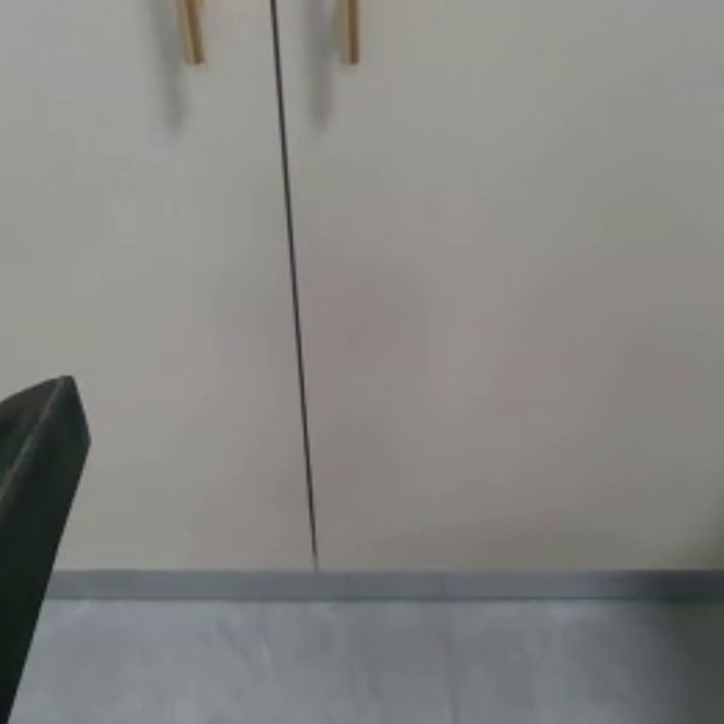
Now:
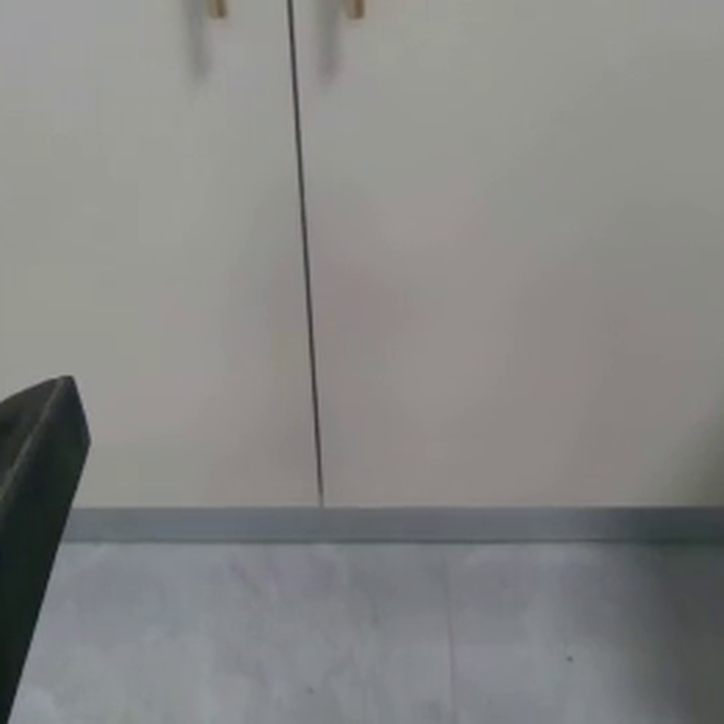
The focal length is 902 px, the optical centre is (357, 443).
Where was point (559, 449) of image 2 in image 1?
[572, 511]
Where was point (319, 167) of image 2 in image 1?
[310, 220]
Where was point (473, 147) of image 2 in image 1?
[482, 199]
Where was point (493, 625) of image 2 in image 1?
[500, 694]
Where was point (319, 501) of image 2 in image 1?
[312, 563]
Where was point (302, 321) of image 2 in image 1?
[294, 382]
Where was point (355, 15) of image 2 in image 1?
[349, 60]
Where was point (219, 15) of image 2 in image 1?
[197, 61]
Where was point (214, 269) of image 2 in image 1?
[196, 327]
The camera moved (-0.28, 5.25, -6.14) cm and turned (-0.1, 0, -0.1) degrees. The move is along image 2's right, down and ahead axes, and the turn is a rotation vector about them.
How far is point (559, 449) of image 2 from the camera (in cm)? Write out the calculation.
In image 1: (572, 511)
Lens distortion: small
Without the rotation = (572, 511) rotated by (0.1, 0, 0.1) degrees = (572, 510)
Shift in y = 510 - 449 = 61 px
Pixels from centre = 510 - 443 = 67 px
Depth = (focal length · move down - pixels from centre · move ahead) / shift = (902 · 5.25 - 67 · (-6.14)) / 61 = (4735.5 - (-411.38)) / 61 = 5146.88 / 61 = 84.4 cm
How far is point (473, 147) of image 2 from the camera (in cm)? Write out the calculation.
In image 1: (482, 199)
Lens distortion: small
Without the rotation = (482, 199) rotated by (0.1, 0, 0.1) degrees = (482, 198)
Shift in y = 198 - 147 = 51 px
Pixels from centre = 198 - 443 = -245 px
Depth = (focal length · move down - pixels from centre · move ahead) / shift = (902 · 5.25 - (-245) · (-6.14)) / 51 = (4735.5 - 1504.3) / 51 = 3231.2 / 51 = 63.4 cm
